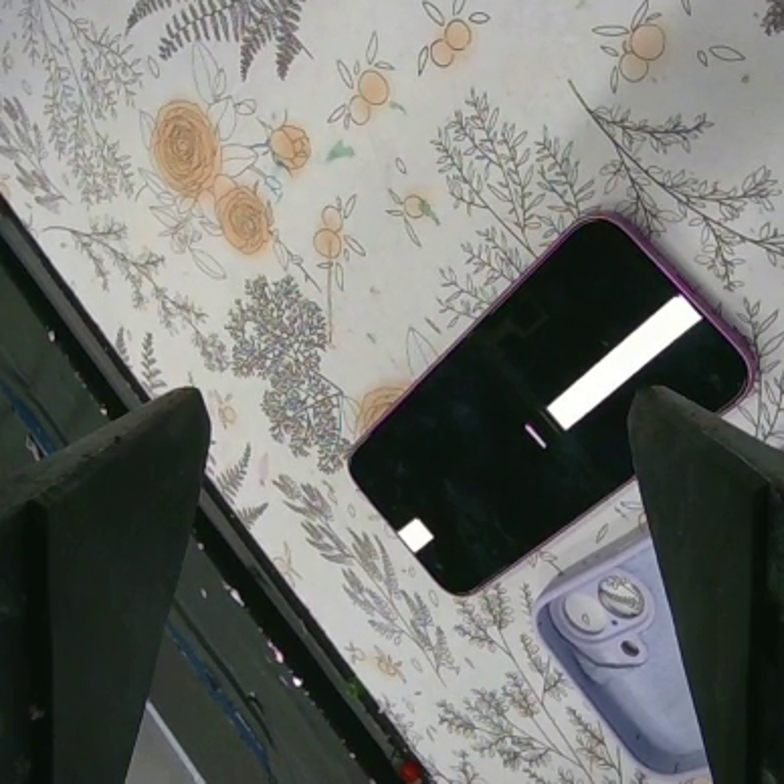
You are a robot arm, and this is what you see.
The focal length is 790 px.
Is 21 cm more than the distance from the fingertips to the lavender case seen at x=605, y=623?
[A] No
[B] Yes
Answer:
[B]
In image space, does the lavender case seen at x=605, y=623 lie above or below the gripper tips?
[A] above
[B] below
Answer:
[B]
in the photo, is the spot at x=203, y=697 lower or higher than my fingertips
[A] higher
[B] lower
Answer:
[B]
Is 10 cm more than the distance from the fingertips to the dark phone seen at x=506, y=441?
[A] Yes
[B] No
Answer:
[B]
